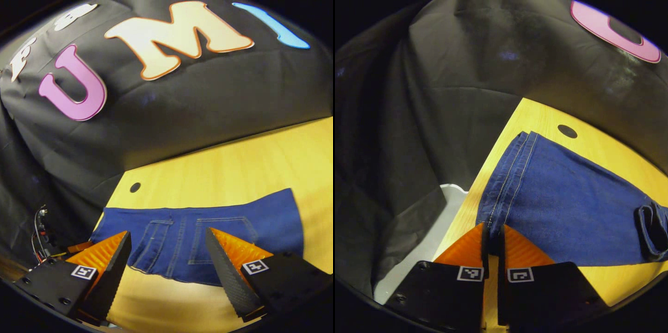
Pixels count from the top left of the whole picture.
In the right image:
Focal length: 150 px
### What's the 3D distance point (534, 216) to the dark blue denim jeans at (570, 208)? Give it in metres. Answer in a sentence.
It's about 0.059 m.

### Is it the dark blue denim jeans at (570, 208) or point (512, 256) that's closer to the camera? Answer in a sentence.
It's point (512, 256).

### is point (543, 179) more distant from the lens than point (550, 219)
yes

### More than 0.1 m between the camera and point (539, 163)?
yes

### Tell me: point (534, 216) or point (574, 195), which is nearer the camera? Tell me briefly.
point (534, 216)

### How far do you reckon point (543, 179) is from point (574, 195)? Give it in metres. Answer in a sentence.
They're about 0.056 m apart.

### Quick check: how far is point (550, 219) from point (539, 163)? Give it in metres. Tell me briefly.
Roughly 0.095 m.

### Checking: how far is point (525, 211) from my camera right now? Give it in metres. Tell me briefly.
Somewhere near 0.162 m.

